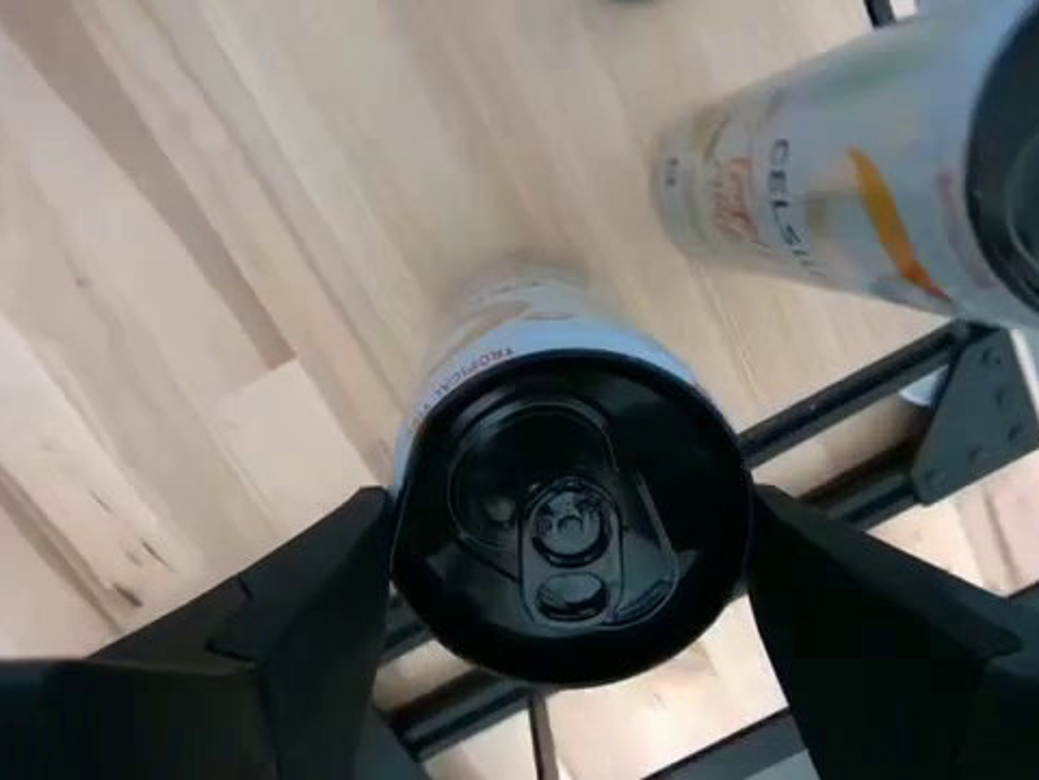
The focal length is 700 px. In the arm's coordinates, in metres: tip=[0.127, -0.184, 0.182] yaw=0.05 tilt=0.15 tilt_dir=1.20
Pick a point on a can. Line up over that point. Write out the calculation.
Can: at (574, 479)
Where the gripper would land: (578, 510)
Error right in the picture ≈ -0.001 m
Error up in the picture ≈ 0.005 m
Picture right, in the arm's axes = (cos(yaw), sin(yaw)) = (cos(0.05), sin(0.05)) = (0.999, 0.050)
Picture up, in the arm's axes = (-sin(yaw), cos(yaw)) = (-0.050, 0.999)
Move = error right · picture right + error up · picture up = -0.001 · (0.999, 0.050) + 0.005 · (-0.050, 0.999) = (-0.001, 0.005) m
New position = tip + move = (0.127, -0.184) + (-0.001, 0.005) = (0.126, -0.179) m
Length of the move = √((-0.001)² + 0.005²) = 0.005 m
Lined up to begin with (within 0.02 m)? 0.005 < 0.02, so yes
